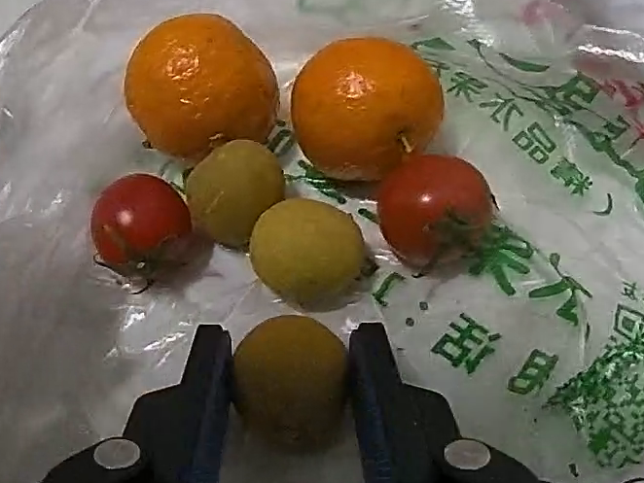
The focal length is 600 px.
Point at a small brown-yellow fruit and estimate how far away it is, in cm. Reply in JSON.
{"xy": [288, 365], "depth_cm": 11.0}
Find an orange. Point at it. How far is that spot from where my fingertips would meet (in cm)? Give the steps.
Where the fingertips would meet: at (292, 348), depth ≈ 12.9 cm
Orange: at (364, 98), depth ≈ 14.3 cm
Ahead = object depth - fingertip depth = 14.3 - 12.9 = 1.4 cm
Right of the fingertips ≈ 1.8 cm
Down from the fingertips ≈ -5.7 cm
Straight-line distance = √(ahead² + right² + down²) = √(1.4² + 1.8² + (-5.7)²) = 6.1 cm
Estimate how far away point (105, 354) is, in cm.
13.6
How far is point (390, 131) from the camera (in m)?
0.14
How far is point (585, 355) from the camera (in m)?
0.11
